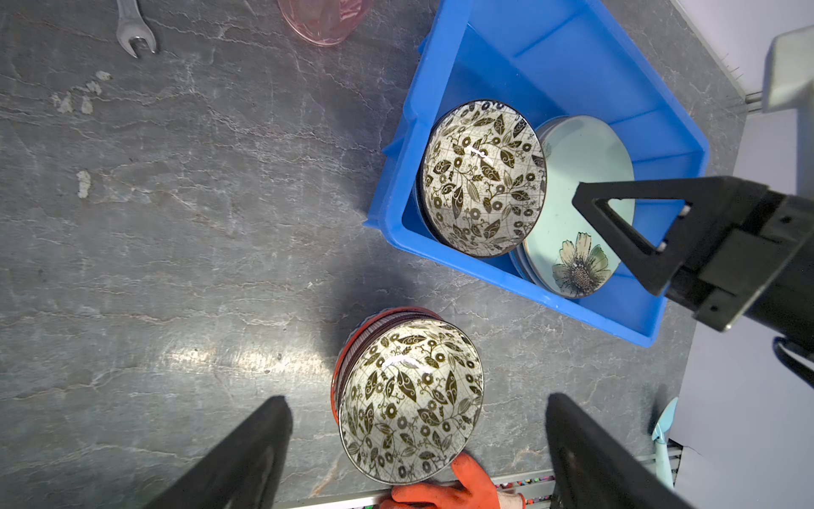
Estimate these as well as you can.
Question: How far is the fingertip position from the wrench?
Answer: ~28.4 centimeters.

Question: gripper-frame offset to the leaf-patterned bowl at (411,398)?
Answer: Right: 0.2 centimeters, then down: 14.6 centimeters, then forward: 11.9 centimeters.

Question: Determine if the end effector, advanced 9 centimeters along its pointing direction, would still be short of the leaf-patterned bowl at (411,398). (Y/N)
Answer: Y.

